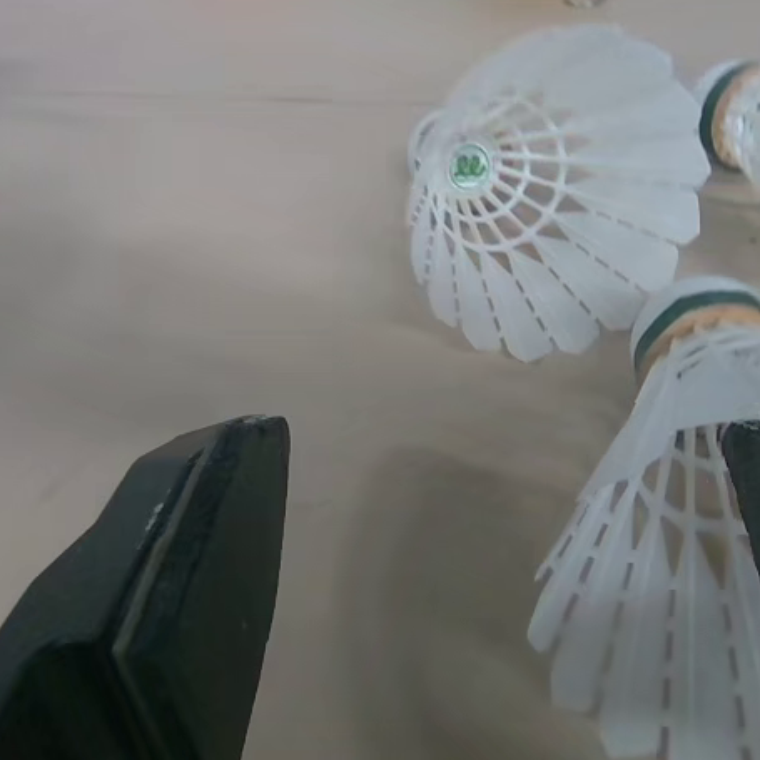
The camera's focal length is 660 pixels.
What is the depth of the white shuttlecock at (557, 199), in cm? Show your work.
Actual size ≈ 7.4 cm
Endpoints: (529, 36), (583, 349)
Apparent size = √((583 − 529)² + (349 − 36)²) = 318 px
Distance = focal length × actual size ÷ apparent size = 660 × 7.4 ÷ 318 = 15.4 cm
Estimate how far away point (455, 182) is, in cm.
15.3
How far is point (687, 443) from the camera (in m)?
0.110
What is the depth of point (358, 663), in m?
0.095
